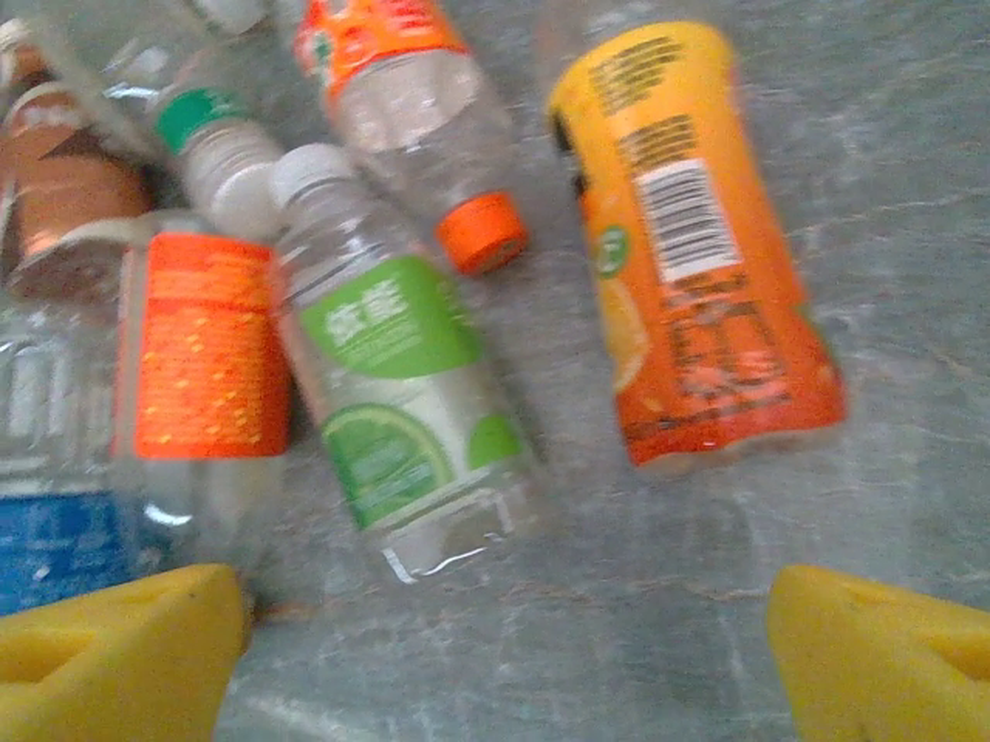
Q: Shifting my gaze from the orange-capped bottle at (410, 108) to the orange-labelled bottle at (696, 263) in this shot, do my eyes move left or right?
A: right
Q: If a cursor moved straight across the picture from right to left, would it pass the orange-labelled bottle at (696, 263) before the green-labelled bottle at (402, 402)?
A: yes
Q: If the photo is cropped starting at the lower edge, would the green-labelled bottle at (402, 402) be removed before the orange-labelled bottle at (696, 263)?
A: yes
